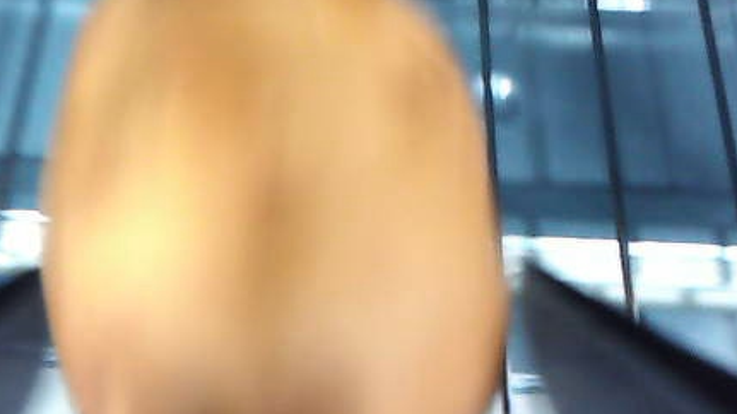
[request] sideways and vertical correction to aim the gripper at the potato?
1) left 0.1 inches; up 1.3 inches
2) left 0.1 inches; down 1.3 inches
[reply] 1
